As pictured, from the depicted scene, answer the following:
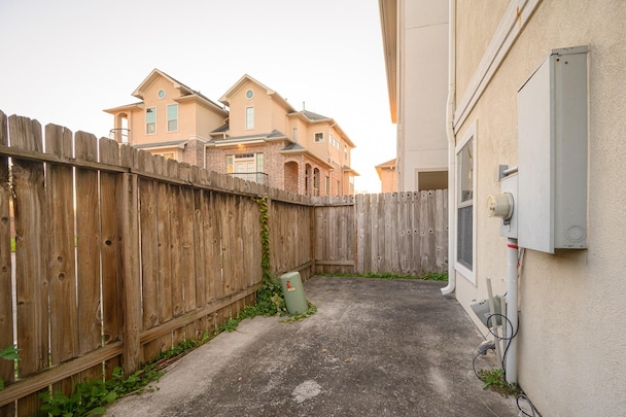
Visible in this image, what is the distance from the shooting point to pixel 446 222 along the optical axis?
20.6ft

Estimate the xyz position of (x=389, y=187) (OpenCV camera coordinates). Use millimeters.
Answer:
(6877, -1843, 23398)

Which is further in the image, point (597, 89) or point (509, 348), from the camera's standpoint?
point (509, 348)

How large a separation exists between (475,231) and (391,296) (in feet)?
6.92

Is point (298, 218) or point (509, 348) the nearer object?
point (509, 348)

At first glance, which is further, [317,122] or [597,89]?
[317,122]

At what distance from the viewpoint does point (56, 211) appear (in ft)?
6.31

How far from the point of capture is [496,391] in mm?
2121

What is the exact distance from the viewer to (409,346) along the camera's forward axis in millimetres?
2953

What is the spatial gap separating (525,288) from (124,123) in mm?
22305

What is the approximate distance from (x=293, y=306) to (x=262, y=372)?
1.53m

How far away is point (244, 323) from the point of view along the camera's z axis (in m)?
3.76

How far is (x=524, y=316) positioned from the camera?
207cm

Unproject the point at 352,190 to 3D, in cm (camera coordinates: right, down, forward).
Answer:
(418, -184, 2751)

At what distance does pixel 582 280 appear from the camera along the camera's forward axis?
54.2 inches

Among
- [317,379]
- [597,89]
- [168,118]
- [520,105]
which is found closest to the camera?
[597,89]

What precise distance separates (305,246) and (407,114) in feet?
15.8

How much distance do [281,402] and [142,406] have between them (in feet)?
3.42

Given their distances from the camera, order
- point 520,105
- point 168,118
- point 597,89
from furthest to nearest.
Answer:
point 168,118 > point 520,105 > point 597,89

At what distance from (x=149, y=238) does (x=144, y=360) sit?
1139 millimetres

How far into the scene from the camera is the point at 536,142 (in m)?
1.60

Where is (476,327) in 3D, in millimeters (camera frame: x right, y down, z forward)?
(2146, 1570, 3424)

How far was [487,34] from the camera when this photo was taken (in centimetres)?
303
